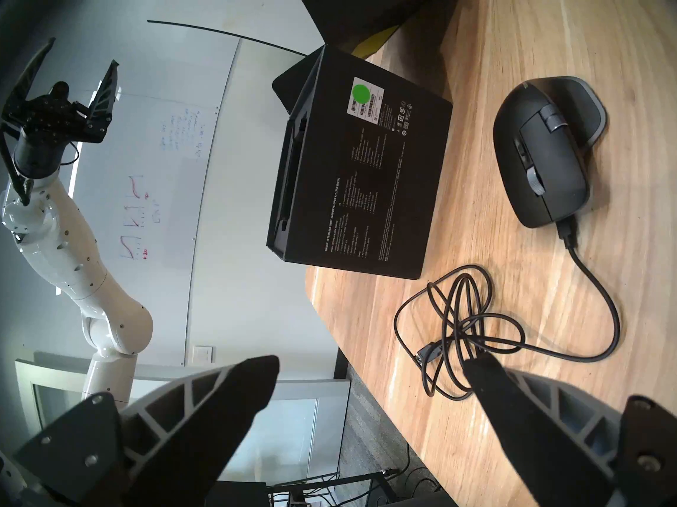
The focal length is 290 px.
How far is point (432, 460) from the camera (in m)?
0.27
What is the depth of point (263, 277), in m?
2.03
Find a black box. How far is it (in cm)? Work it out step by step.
Location: (363, 149)
Edge pixels: (340, 268), (379, 67)
Apparent span = √((379 − 340)² + (268 − 67)²) = 205 px
Physical span ≈ 20.7 cm
Depth = focal length × physical span / apparent span = 290 × 20.7 / 205 = 29.3 cm
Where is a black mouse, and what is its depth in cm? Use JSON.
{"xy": [536, 144], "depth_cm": 16.6}
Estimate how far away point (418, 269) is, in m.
0.33
